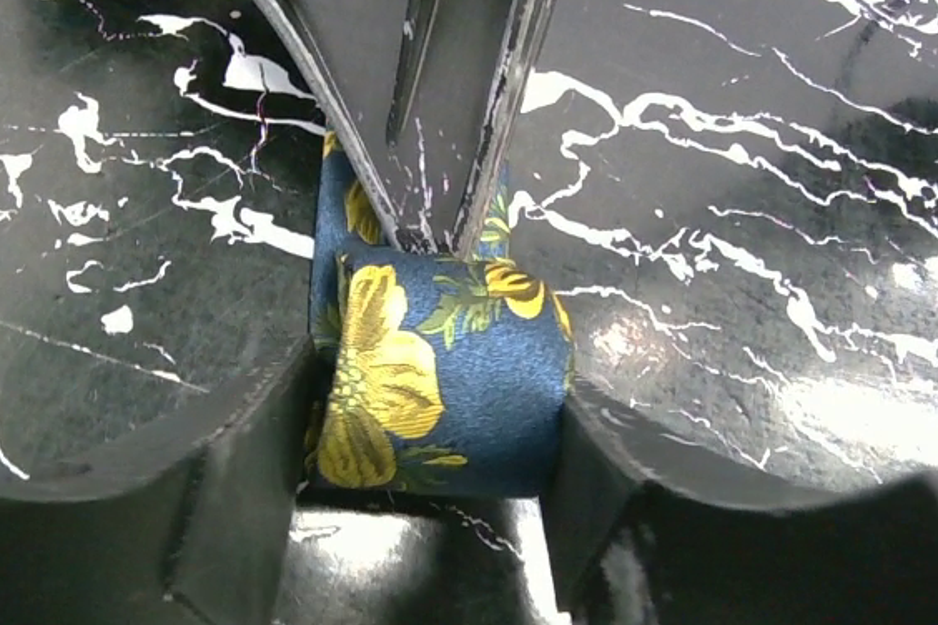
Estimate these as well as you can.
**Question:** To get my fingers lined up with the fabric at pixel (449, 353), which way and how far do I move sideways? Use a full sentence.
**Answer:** Lining my fingers up with the fabric at pixel (449, 353) takes a sideways move of 0.6 cm right.

